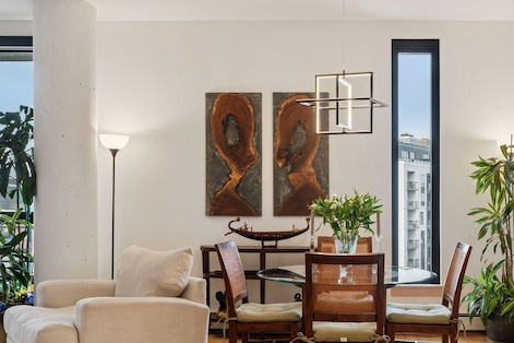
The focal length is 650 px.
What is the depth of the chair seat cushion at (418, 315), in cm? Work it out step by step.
Edge pixels: (386, 312), (451, 315)
Real size ≈ 39.7 cm
Size in pixels = √((451 − 386)² + (315 − 312)²) = 65 px
Depth = focal length × real size / size in pixels = 650 × 39.7 / 65 = 397.0 cm
